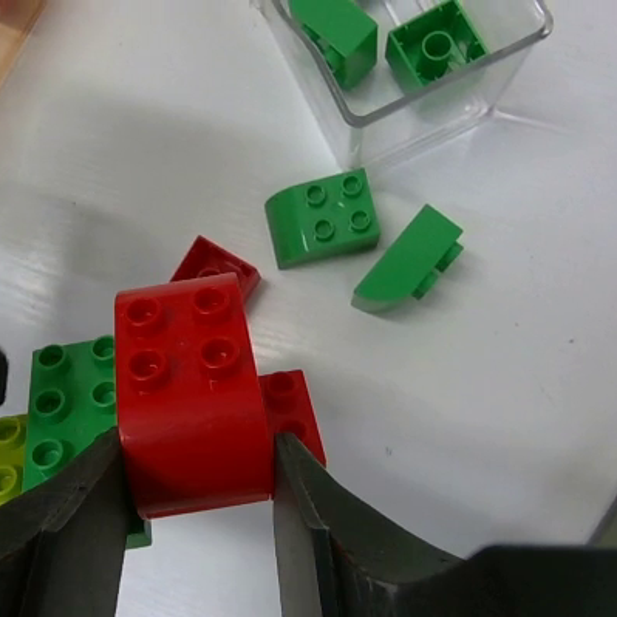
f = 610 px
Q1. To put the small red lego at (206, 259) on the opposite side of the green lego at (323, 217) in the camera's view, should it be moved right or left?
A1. Right.

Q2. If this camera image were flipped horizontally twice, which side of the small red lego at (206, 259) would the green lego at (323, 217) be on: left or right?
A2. Right.

